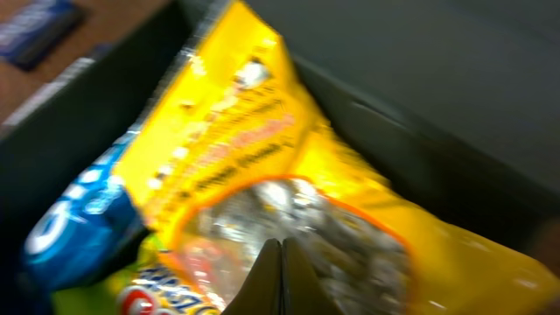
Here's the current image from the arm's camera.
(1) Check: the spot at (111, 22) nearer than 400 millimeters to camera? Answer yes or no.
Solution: yes
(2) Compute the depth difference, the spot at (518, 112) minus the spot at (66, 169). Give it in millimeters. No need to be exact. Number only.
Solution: -39
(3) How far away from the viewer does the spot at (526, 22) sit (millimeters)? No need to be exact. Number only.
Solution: 214
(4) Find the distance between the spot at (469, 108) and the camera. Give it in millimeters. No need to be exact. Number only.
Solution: 123
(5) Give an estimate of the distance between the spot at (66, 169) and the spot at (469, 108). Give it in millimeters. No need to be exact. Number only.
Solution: 216
